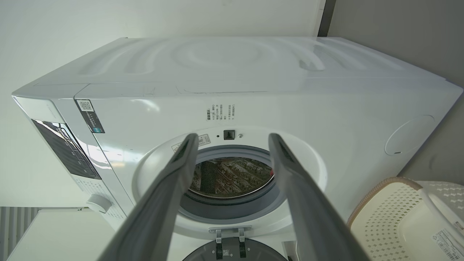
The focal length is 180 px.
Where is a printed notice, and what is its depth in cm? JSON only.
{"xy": [219, 111], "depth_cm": 30.1}
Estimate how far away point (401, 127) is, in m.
0.359
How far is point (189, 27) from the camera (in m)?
0.760
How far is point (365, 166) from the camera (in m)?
0.427
